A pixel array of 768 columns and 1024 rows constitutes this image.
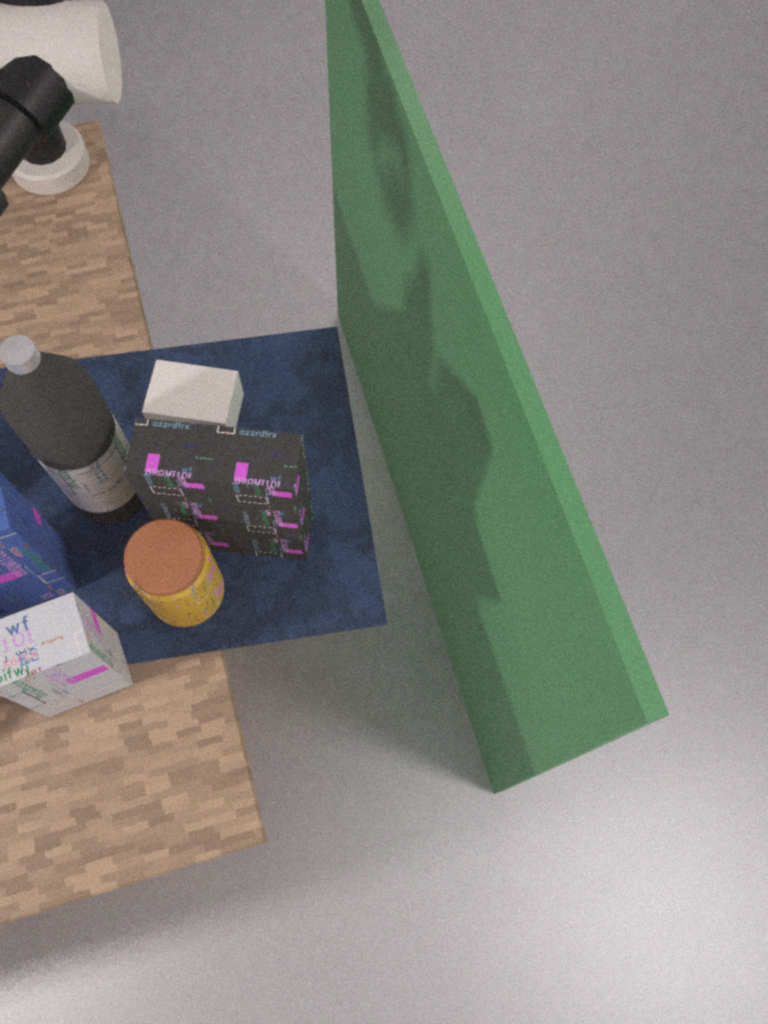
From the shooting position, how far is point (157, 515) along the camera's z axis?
92.4 centimetres

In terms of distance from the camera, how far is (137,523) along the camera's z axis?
3.378ft

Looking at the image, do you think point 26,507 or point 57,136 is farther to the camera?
point 57,136

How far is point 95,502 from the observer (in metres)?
0.964

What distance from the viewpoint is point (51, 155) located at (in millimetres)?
1170

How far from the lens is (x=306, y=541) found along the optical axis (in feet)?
3.229

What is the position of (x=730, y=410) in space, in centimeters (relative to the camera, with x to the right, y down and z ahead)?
(72.3, -21.2, 183.3)

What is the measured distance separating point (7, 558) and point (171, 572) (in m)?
0.160

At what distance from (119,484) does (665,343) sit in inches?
52.51

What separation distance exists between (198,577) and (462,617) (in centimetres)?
60.2

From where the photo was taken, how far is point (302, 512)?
0.910 m

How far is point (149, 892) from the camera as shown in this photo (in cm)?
146.8

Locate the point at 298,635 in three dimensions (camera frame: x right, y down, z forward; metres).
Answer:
(-0.096, 0.139, 0.986)

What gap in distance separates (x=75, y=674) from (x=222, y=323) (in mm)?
1172

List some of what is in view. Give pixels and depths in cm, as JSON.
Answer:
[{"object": "bottle", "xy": [68, 429], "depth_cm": 81.6}]

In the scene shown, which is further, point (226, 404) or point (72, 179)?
point (72, 179)

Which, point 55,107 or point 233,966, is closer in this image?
point 55,107

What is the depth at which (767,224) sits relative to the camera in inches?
79.24
